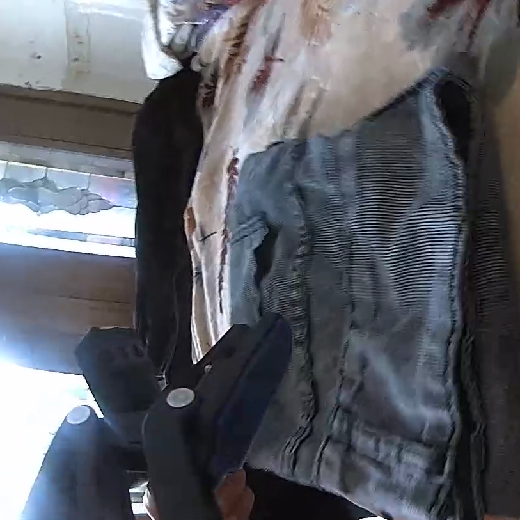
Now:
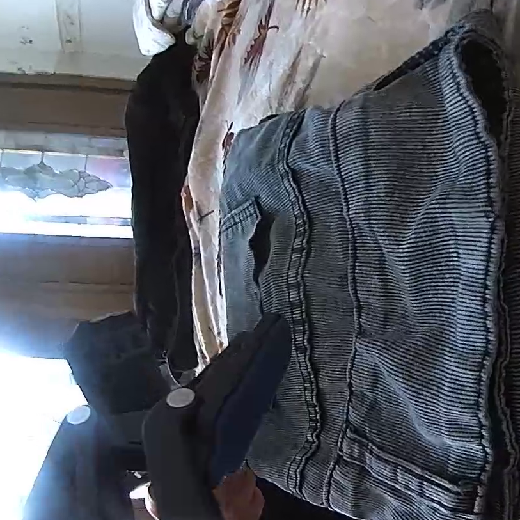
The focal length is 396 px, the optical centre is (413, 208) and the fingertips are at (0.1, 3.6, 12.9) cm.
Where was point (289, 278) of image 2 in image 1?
[291, 280]
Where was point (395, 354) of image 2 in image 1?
[381, 340]
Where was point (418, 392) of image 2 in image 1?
[399, 371]
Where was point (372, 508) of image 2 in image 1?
[356, 481]
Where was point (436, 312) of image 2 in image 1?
[415, 301]
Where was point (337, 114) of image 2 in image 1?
[338, 140]
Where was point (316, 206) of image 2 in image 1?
[318, 219]
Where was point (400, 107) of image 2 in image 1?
[389, 135]
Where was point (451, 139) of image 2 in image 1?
[428, 161]
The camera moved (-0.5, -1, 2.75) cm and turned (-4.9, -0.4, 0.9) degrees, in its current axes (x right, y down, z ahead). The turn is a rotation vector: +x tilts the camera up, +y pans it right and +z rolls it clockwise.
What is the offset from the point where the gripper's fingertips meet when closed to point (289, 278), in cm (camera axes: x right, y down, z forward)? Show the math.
In image 1: (291, 280)
Lens distortion: small
Without the rotation = (291, 280) rotated by (4.9, 0.4, -0.9) degrees = (296, 247)
Parallax in y = 247 - 278 = -31 px
Pixels from centre = 247 - 208 = 39 px
Depth = (focal length × move down - pixels from centre × move ahead) / parallax = (396 × (-1) - 39 × 2.75) / (-31) = (-396 - 107.25) / (-31) = -503.25 / (-31) = 16.2 cm
Right of the camera ≈ -5.3 cm
Down from the camera ≈ 3.0 cm
Offset = (right, down, depth) - fingertips = (-5.3, 3.0, 16.2) - (0.1, 3.6, 12.9) = (-5.4, -0.6, 3.3) cm
Would the fingertips close on that exact spot? no
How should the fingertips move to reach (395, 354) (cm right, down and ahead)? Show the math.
In image 1: (381, 340)
Lens distortion: small
Without the rotation = (381, 340) rotated by (4.9, 0.4, -0.9) degrees = (386, 304)
Parallax in y = 304 - 354 = -50 px
Pixels from centre = 304 - 208 = 96 px
Depth = (focal length × move down - pixels from centre × move ahead) / parallax = (396 × (-1) - 96 × 2.75) / (-50) = (-396 - 264) / (-50) = -660 / (-50) = 13.2 cm
Right of the camera ≈ -0.6 cm
Down from the camera ≈ 5.1 cm
Offset = (right, down, depth) - fingertips = (-0.6, 5.1, 13.2) - (0.1, 3.6, 12.9) = (-0.7, 1.5, 0.3) cm
Would the fingertips close on that exact spot? maybe
